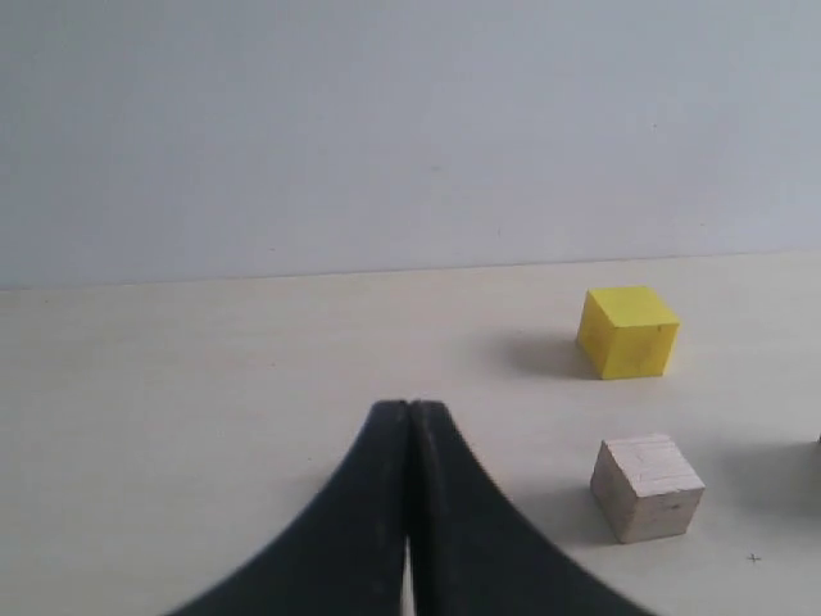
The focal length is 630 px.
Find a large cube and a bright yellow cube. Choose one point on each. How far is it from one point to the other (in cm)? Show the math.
Large cube: at (645, 487), depth ≈ 41.5 cm
Bright yellow cube: at (629, 327), depth ≈ 54.3 cm
Offset in the image plane ≈ 10.0 cm
Depth offset = 54.3 − 41.5 = 12.8 cm
Straight-line distance = √(offset in the image plane² + depth offset²) = √(10.0² + 12.8²) = 16.2 cm
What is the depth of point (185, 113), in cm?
59.0
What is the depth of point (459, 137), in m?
0.643
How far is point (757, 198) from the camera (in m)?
0.739
